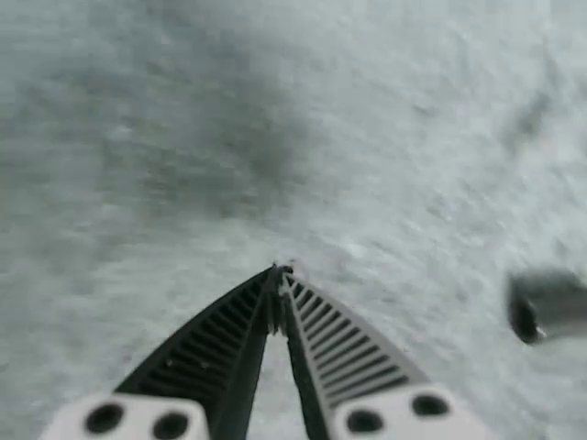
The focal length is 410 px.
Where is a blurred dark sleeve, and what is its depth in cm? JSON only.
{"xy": [547, 306], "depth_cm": 15.2}
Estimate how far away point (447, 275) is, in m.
0.160
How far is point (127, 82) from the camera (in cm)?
14.7
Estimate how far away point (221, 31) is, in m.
0.153
